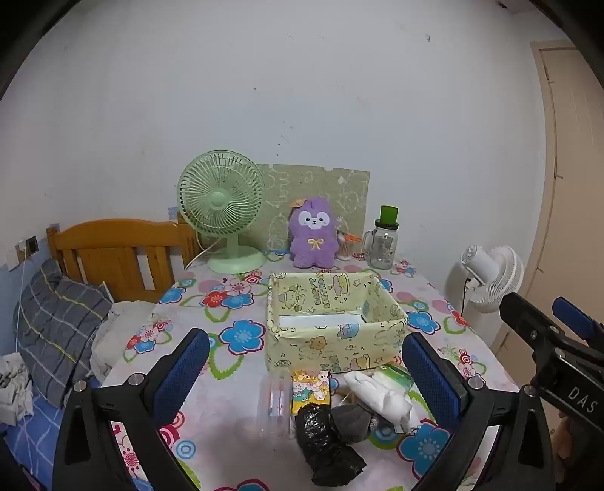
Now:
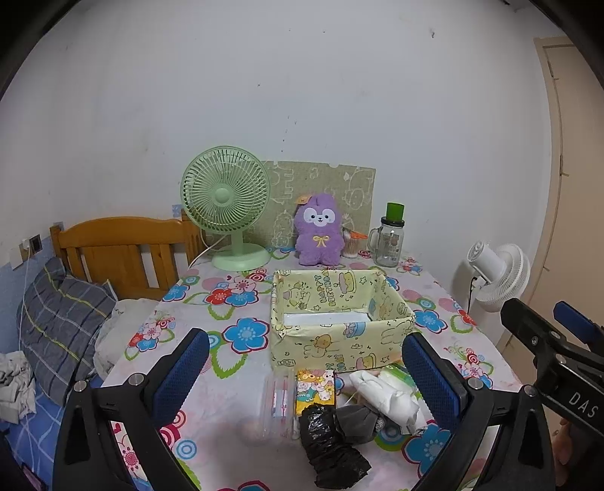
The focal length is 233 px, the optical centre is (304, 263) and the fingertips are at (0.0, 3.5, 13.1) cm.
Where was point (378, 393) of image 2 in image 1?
[372, 393]
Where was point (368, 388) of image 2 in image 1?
[362, 388]
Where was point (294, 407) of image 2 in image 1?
[290, 407]
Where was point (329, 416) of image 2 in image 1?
[325, 415]
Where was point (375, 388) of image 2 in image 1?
[369, 388]
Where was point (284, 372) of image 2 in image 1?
[280, 373]
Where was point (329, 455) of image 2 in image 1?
[325, 454]
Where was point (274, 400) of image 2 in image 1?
[271, 401]
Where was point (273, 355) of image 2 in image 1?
[269, 356]
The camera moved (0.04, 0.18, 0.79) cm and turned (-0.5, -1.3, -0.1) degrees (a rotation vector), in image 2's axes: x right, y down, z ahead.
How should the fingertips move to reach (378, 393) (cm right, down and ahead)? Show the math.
Same point in image 1: (372, 393)
Lens distortion: too large to triangulate
Estimated depth ≈ 20.5 cm
Right of the camera ≈ 7.7 cm
Down from the camera ≈ 13.4 cm
From the fingertips = (right, down, depth) - fingertips = (7.7, 13.4, 20.5) - (0.0, 3.5, 13.1) = (7.7, 9.9, 7.4) cm
Between the fingers? no
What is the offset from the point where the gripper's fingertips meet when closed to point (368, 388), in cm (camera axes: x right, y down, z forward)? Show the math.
Same point in image 1: (362, 388)
Lens distortion: too large to triangulate
Estimated depth ≈ 21.5 cm
Right of the camera ≈ 6.8 cm
Down from the camera ≈ 13.2 cm
From the fingertips = (right, down, depth) - fingertips = (6.8, 13.2, 21.5) - (0.0, 3.5, 13.1) = (6.8, 9.7, 8.4) cm
Between the fingers? no
